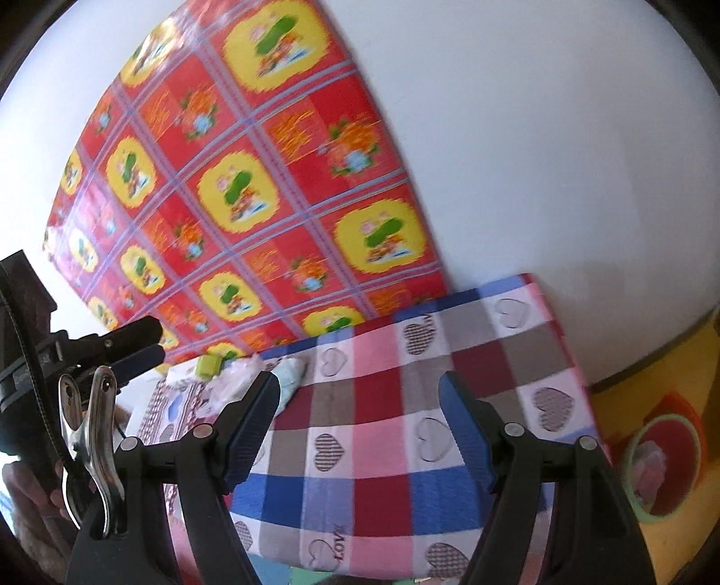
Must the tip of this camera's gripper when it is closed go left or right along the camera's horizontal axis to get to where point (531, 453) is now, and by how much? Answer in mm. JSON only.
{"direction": "right", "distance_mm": 50}

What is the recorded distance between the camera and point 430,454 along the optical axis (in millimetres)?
284

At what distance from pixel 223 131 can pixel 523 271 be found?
0.492m

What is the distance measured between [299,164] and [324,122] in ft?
0.203

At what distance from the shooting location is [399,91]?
0.796 feet

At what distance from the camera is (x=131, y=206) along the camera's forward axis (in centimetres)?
32.9

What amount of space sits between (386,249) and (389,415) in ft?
0.754

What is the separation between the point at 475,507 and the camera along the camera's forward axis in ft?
0.703

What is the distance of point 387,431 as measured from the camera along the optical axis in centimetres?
33.1

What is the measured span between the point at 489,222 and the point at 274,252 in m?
0.320

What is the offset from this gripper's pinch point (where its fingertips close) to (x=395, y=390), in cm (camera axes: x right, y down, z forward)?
(4.7, 8.5, 24.1)

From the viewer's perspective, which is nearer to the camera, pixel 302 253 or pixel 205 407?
pixel 302 253

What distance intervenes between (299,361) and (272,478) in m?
0.209

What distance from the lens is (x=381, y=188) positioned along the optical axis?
32.5cm

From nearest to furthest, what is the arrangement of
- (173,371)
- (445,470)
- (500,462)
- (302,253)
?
(500,462), (445,470), (302,253), (173,371)

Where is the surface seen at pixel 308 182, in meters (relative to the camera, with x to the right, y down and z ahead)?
(-0.066, -0.151, 0.322)

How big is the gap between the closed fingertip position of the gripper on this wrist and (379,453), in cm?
24.1

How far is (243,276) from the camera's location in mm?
437

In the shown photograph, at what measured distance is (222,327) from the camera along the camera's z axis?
533 mm

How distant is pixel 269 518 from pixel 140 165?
1.839ft

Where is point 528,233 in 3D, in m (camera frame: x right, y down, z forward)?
(0.254, -0.105, 0.357)

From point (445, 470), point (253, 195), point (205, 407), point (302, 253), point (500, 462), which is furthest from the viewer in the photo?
point (205, 407)

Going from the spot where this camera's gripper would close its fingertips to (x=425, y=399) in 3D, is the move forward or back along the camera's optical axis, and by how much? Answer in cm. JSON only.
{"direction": "forward", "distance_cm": 20.9}

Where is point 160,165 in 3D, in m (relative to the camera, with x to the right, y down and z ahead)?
(-0.294, -0.201, 0.291)

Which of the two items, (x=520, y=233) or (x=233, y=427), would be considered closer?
(x=233, y=427)

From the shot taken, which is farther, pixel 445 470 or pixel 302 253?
pixel 302 253

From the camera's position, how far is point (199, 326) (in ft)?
1.764
